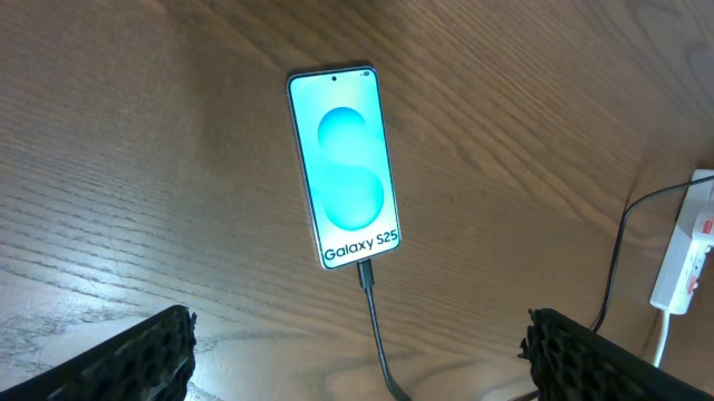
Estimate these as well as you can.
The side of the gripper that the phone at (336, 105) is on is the left.
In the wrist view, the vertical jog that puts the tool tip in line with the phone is 1.9 cm up.
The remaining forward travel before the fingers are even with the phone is 19.5 cm.
